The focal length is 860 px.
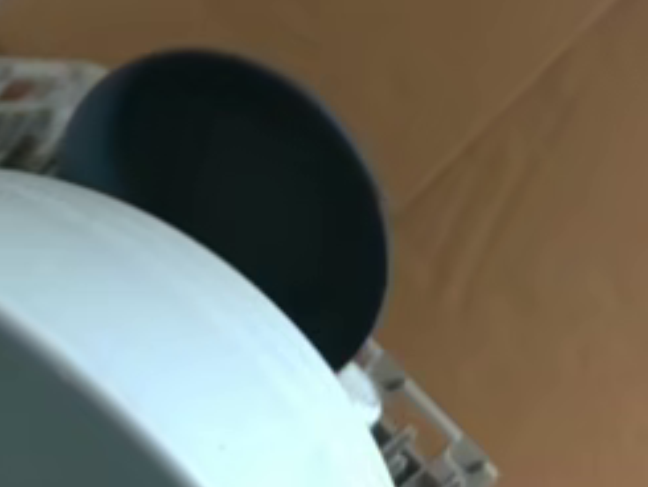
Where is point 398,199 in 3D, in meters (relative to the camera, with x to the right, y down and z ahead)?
(0.071, -0.040, 0.798)

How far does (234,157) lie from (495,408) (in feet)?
1.469

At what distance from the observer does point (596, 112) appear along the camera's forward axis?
74.1 cm

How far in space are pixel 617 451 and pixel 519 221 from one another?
245 millimetres

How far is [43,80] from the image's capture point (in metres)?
0.619

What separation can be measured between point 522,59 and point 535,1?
0.050m

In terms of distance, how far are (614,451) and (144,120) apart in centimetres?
56.0

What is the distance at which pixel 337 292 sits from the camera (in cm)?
46.7

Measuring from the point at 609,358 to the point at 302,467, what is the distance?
75.8 cm

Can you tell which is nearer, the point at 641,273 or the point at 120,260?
the point at 120,260

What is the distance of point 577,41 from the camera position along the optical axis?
73.2cm

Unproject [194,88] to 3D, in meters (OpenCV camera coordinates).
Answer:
(-0.067, -0.081, 0.463)

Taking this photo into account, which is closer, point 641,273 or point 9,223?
point 9,223

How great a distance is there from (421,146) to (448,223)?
0.075 m

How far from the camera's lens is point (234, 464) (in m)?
0.072

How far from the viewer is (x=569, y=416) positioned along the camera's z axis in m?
0.804

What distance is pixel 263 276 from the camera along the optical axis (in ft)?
1.626

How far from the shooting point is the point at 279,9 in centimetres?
78.7

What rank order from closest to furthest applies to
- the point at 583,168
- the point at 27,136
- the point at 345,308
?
the point at 345,308 < the point at 27,136 < the point at 583,168

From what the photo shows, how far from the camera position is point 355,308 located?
1.501ft

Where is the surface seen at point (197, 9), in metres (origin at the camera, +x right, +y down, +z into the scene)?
(-0.114, -0.214, 0.804)

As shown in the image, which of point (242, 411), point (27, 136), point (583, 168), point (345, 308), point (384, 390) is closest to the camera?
point (242, 411)
